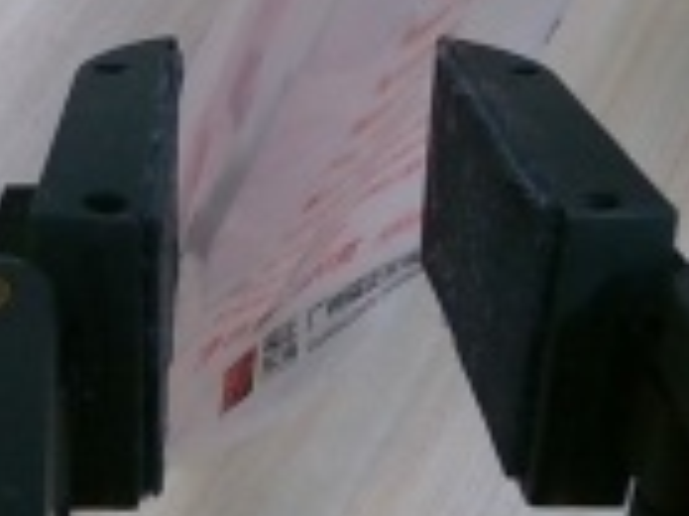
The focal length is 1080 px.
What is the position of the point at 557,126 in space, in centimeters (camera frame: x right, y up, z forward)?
(1.8, 1.2, 9.5)

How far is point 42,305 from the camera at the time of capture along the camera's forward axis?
73 mm

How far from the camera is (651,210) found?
8.2 cm

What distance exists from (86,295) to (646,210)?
0.138ft

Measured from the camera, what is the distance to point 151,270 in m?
0.082

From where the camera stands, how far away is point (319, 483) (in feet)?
0.683

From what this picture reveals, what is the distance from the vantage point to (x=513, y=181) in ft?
0.289

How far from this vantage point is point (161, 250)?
3.24 inches

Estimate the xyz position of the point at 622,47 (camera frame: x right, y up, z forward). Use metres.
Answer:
(0.067, 0.052, 0.268)

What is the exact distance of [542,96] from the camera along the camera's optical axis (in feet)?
0.331

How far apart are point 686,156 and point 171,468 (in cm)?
14.0

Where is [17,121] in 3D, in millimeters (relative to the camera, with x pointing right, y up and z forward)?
(-70, 29, 222)

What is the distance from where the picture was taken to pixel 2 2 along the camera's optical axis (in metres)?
0.232

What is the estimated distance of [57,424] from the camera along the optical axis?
65 mm
